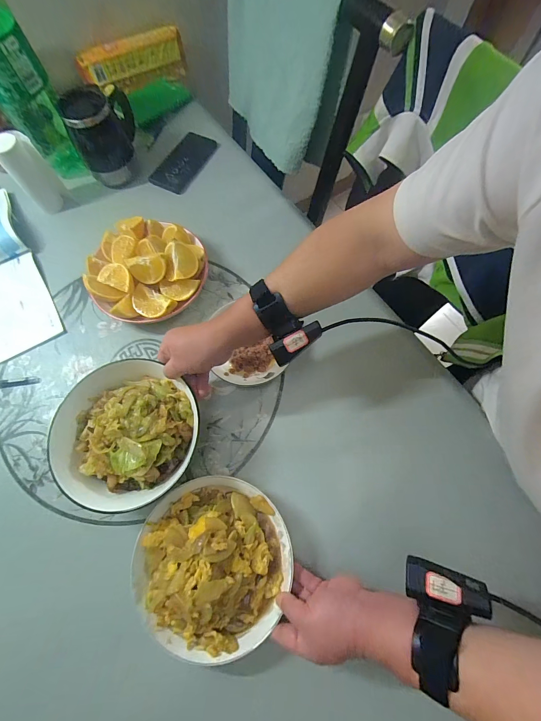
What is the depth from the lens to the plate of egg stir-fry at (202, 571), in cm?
38.0
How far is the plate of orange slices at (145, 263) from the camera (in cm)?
52.3
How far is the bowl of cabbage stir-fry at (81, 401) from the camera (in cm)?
41.9
